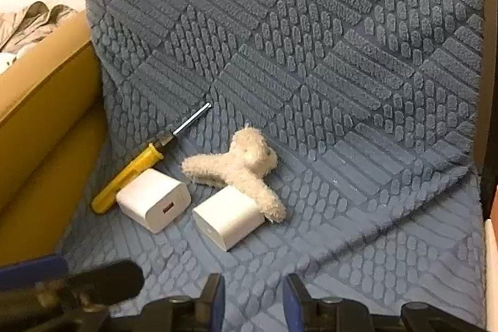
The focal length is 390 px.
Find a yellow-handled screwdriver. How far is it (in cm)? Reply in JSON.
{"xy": [153, 153], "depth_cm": 36.6}
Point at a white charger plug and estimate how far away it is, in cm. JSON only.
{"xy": [153, 198], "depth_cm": 33.6}
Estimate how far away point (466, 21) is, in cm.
21.9
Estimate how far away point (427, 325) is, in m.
0.077
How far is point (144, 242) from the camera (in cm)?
33.3
